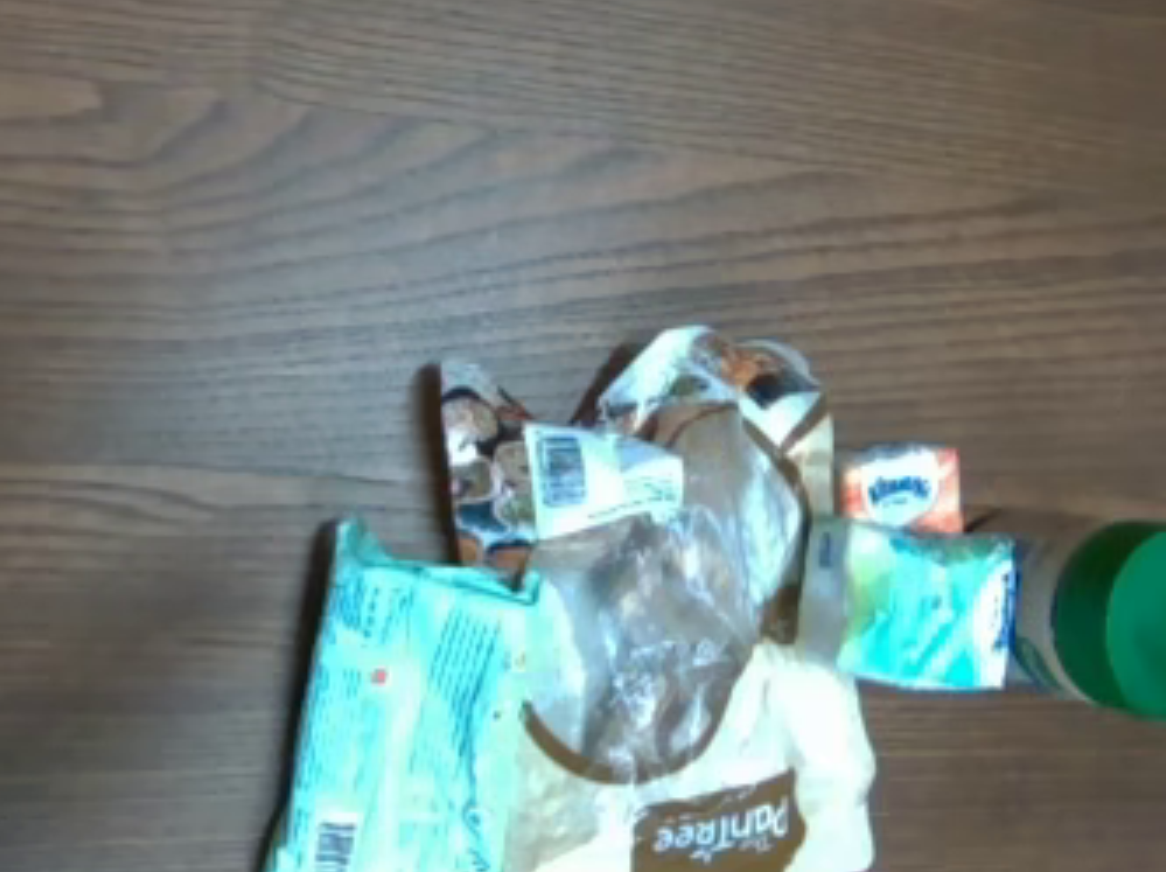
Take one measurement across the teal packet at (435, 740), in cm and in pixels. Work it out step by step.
Real span ≈ 7.2 cm
Endpoints: (301, 712), (517, 758)
Span in pixels = sqrt((517 - 301)^2 + (758 - 712)^2) = 221 px
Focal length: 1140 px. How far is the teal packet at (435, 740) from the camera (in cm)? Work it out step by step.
Depth = focal length * real span / span in pixels = 1140 * 7.2 / 221 = 37.1 cm
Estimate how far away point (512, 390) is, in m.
0.400
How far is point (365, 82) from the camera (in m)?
0.386
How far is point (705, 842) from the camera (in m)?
0.386
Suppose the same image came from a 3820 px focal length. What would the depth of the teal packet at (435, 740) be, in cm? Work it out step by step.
Depth = focal length * real span / span in pixels = 3820 * 7.2 / 221 = 124.5 cm
